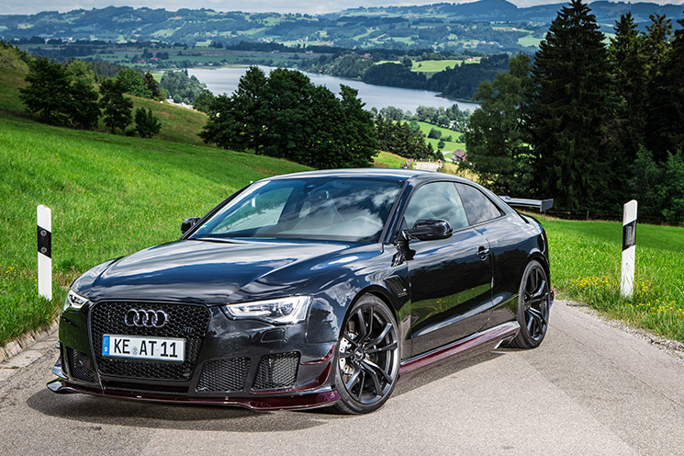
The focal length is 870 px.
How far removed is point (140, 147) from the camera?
58270 millimetres

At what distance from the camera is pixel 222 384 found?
5121mm

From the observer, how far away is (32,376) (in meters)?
6.89

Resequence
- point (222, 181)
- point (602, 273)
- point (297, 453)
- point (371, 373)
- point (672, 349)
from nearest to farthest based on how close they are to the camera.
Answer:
point (297, 453) → point (371, 373) → point (672, 349) → point (602, 273) → point (222, 181)

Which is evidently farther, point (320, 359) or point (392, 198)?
point (392, 198)

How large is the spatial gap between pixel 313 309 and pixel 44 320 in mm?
4440

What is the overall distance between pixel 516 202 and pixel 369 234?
176 inches

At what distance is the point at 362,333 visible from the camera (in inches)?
226

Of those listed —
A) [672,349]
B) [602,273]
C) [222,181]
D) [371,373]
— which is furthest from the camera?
[222,181]

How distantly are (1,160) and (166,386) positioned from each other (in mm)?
16683

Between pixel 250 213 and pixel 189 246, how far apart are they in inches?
34.4

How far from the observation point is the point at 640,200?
7504 centimetres

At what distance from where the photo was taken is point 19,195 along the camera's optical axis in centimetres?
1746

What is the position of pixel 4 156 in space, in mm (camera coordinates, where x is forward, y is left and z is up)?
(20802, 7975, 1677)

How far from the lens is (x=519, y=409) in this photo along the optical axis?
19.5ft

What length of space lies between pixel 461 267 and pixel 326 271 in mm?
1656

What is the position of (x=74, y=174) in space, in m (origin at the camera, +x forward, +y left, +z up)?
(22.67, 6.88, 1.38)

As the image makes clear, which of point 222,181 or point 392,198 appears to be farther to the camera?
point 222,181

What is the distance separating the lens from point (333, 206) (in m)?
6.80

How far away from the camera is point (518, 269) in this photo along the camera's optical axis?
7.86m

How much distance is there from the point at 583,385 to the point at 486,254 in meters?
1.32

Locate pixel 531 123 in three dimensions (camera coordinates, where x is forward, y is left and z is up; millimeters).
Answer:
(79304, -17147, 9443)

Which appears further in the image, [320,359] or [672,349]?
[672,349]
